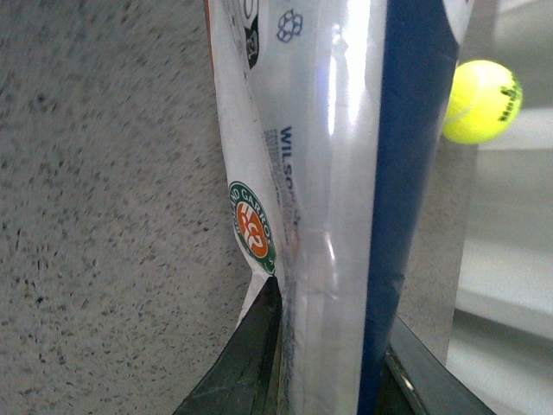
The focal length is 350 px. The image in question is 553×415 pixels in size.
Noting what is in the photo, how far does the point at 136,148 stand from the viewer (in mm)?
156

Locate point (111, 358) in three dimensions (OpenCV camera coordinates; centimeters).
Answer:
(-7.7, 6.9, 16.0)

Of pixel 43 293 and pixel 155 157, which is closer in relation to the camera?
pixel 43 293

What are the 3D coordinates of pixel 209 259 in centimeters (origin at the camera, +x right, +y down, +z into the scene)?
(-3.7, 2.6, 18.8)

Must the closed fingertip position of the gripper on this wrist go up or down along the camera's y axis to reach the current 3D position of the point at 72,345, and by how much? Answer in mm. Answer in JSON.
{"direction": "down", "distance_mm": 36}

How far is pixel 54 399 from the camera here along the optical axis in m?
0.15

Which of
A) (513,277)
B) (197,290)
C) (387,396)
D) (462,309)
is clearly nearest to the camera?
(387,396)

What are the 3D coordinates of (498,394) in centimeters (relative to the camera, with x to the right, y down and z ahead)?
(24.9, 20.5, 38.2)

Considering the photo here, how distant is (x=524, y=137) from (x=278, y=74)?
0.41m

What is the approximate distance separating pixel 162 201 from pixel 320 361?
0.412 feet

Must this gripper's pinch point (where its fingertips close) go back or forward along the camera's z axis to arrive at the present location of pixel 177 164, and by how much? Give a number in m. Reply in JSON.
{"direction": "forward", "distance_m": 0.070}

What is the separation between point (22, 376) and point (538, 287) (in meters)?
0.44

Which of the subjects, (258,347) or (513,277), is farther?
(513,277)

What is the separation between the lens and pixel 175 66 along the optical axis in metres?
0.16

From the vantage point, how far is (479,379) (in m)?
0.40

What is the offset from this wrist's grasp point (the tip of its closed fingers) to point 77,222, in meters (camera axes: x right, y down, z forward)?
(-0.092, -0.018, 0.044)

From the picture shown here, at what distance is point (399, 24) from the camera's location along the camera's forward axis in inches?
2.06

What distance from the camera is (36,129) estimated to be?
0.430 feet

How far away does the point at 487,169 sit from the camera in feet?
1.33

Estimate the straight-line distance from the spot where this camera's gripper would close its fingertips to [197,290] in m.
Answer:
0.10

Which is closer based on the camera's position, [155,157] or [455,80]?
[155,157]

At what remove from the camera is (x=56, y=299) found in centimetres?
14.3

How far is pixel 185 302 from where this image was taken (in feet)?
0.59

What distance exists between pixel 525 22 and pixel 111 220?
1.519 ft

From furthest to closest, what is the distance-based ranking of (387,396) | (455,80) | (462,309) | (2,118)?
(462,309), (455,80), (2,118), (387,396)

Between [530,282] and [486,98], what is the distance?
0.22 meters

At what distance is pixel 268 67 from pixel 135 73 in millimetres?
112
